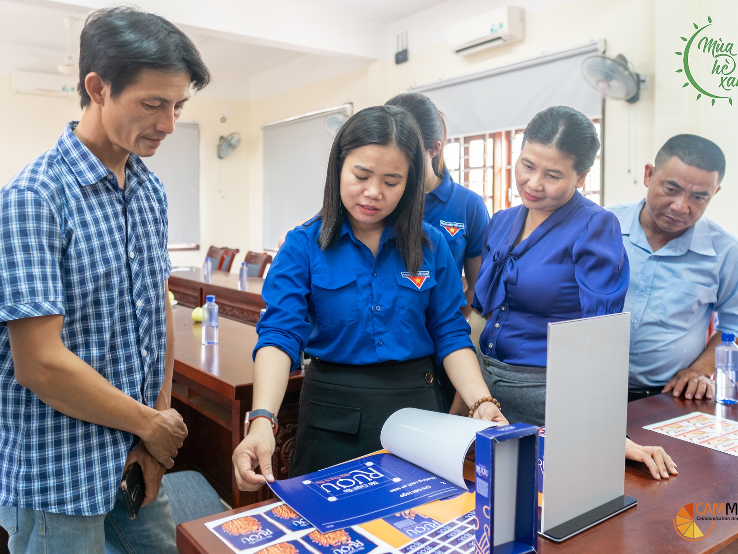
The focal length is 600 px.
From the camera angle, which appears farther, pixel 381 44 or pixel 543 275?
pixel 381 44

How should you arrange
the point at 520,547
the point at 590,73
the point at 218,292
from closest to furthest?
the point at 520,547, the point at 590,73, the point at 218,292

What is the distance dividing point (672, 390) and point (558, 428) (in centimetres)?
107

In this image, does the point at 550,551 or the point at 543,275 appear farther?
the point at 543,275

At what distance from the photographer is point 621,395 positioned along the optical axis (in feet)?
3.34

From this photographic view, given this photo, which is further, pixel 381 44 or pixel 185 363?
pixel 381 44

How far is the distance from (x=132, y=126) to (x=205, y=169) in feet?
25.5

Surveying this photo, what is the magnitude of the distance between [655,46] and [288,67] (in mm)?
5058

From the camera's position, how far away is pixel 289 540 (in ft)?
2.89

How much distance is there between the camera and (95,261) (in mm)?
1057

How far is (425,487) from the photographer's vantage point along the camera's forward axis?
3.40 feet

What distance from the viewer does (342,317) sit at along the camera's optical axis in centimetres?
129

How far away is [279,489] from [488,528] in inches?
14.8

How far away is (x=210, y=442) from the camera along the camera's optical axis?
270 cm

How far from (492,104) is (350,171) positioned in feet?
14.1

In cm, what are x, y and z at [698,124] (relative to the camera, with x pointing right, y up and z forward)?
(209, 96, 380)

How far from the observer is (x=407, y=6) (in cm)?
581

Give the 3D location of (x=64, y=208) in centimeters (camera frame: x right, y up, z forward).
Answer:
(-53, 12, 103)

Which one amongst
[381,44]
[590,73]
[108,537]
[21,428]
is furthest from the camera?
[381,44]

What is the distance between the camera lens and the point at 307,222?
1370 millimetres

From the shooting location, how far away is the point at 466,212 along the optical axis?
1.85 meters

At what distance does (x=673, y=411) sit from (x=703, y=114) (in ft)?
9.50

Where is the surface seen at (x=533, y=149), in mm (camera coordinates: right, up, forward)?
(418, 322, 1520)
